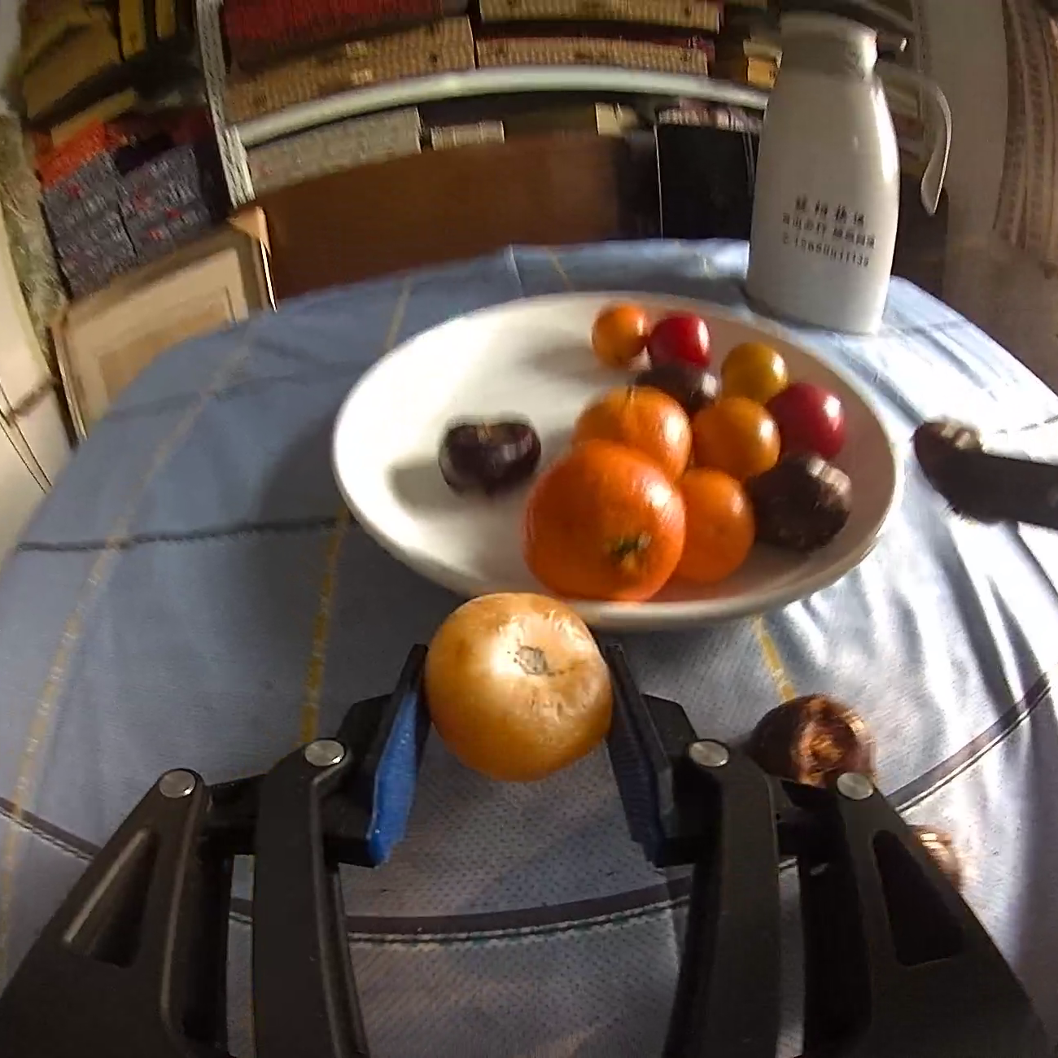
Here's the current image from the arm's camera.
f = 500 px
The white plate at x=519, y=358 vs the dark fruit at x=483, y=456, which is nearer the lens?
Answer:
The dark fruit
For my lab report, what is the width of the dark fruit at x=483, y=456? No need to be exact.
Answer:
4 cm
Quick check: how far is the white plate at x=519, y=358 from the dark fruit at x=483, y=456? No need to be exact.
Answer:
12 cm
